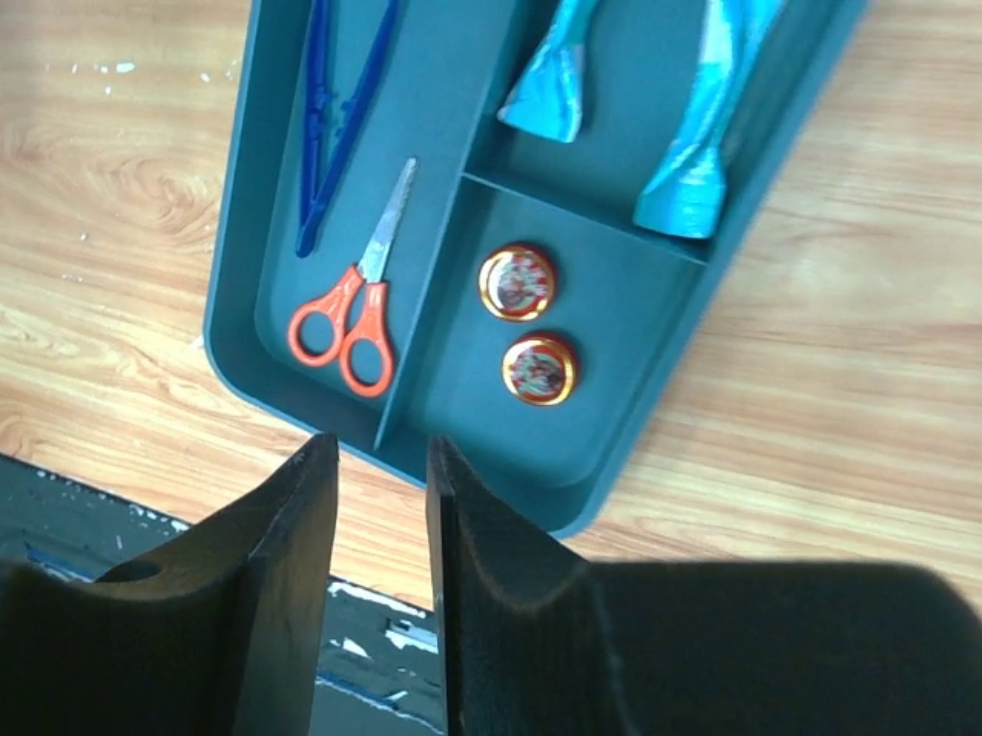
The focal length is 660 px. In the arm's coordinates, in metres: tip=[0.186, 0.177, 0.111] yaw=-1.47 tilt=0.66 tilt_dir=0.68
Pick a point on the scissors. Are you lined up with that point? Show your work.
Scissors: pixel (333, 302)
Where the gripper would land if lowered straight down: (496, 338)
Error right in the image ≈ -0.064 m
Error up in the image ≈ 0.007 m
Image right, in the arm's axes = (cos(yaw), sin(yaw)) = (cos(-1.47), sin(-1.47)) = (0.101, -0.995)
Image up, in the arm's axes = (-sin(yaw), cos(yaw)) = (0.995, 0.101)
Move = error right × image right + error up × image up = -0.064 × (0.101, -0.995) + 0.007 × (0.995, 0.101) = (0.001, 0.064) m
New position = tip + move = (0.186, 0.177) + (0.001, 0.064) = (0.187, 0.241) m
Length of the move = √(0.001² + 0.064²) = 0.064 m
Lined up (within 0.02 m)? 0.064 ≥ 0.02, so no
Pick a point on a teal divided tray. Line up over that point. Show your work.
Teal divided tray: pixel (510, 187)
Where the gripper would land if lowered straight down: (496, 338)
Error right in the image ≈ 0.008 m
Error up in the image ≈ 0.053 m
Image right, in the arm's axes = (cos(yaw), sin(yaw)) = (cos(-1.47), sin(-1.47)) = (0.101, -0.995)
Image up, in the arm's axes = (-sin(yaw), cos(yaw)) = (0.995, 0.101)
Move = error right × image right + error up × image up = 0.008 × (0.101, -0.995) + 0.053 × (0.995, 0.101) = (0.054, -0.003) m
New position = tip + move = (0.186, 0.177) + (0.054, -0.003) = (0.240, 0.174) m
Length of the move = √(0.054² + (-0.003)²) = 0.054 m
Already lined up (within 0.02 m)? 0.054 ≥ 0.02, so no
